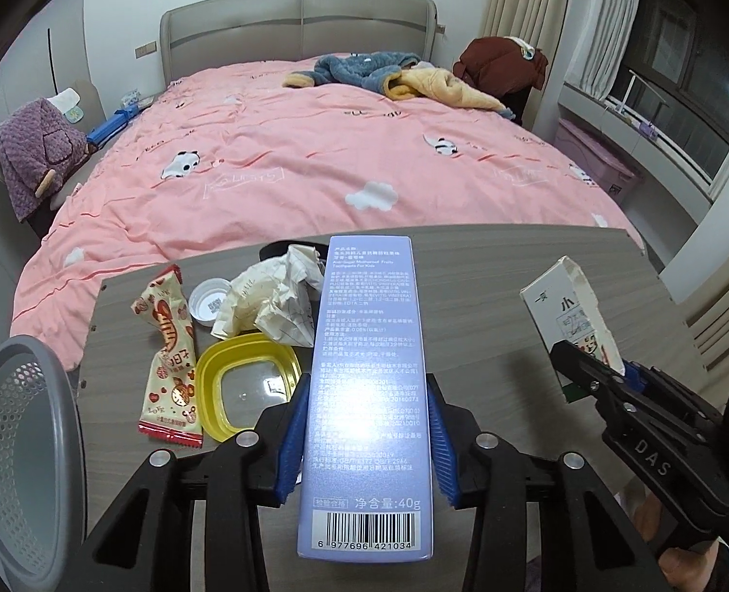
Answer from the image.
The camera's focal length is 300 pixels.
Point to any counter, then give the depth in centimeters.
(x=487, y=300), 25 cm
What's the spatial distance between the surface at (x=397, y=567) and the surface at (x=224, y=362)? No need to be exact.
Estimated: 18 cm.
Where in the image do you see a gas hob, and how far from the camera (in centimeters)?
I can't find the gas hob in this picture.
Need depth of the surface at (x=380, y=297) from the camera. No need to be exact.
13 cm or so.
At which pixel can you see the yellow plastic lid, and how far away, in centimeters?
(x=246, y=381), 19 cm
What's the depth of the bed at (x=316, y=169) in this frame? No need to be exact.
Around 47 cm.
